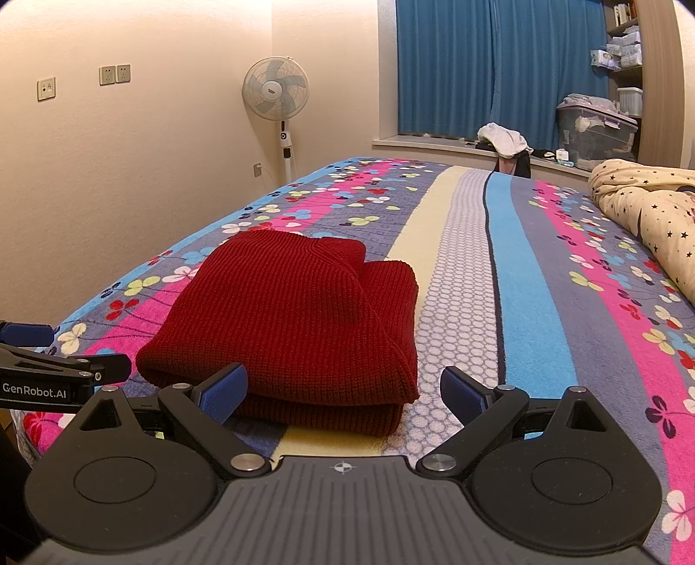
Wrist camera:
**Question:** whats closer to the camera the sweater at (296, 313) or the flowered striped bedspread at (530, 304)
Tell me briefly.
**Answer:** The sweater is closest.

**Question:** What's the depth of the spot at pixel (134, 261) in this frame? Tell me briefly.
**Answer:** 52.4in from the camera.

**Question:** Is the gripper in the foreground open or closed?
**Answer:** It is open.

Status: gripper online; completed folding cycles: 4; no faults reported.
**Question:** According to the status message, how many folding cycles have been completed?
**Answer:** The status message reports that 4 folding cycles have been completed.

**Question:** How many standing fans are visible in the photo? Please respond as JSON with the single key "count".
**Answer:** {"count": 1}

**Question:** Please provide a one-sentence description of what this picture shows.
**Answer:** A robotic gripper is positioned before a folded dark red knitted garment lying on a colourful striped and floral bedspread, in a room with a standing fan and blue curtains.

**Question:** farther from camera: the spot at pixel (501, 290) than the blue curtains at (491, 65)? Answer yes or no.
**Answer:** No.

